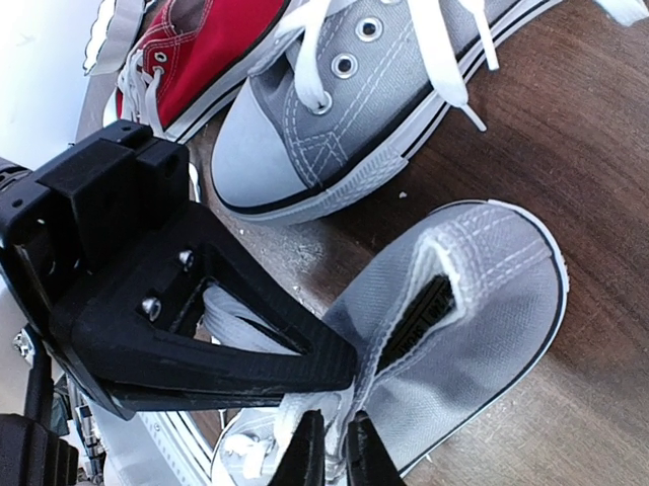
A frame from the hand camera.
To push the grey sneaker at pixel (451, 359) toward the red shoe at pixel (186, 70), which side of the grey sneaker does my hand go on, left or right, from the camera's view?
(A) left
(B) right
B
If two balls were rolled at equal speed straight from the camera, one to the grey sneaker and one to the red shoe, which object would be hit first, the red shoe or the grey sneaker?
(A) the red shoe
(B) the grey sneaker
B
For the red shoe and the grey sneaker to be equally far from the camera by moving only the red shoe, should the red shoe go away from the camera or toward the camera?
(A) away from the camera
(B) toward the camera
B
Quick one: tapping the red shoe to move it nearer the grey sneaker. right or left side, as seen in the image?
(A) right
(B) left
B
